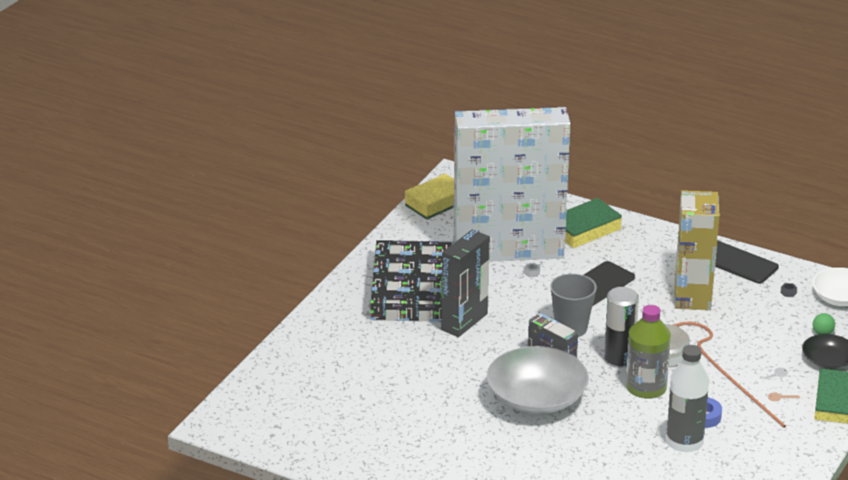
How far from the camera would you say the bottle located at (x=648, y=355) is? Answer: approximately 406 cm
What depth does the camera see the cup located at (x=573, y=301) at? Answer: approximately 420 cm
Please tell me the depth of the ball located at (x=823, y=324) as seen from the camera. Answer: approximately 423 cm
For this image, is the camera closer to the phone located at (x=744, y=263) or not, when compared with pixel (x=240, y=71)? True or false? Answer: true
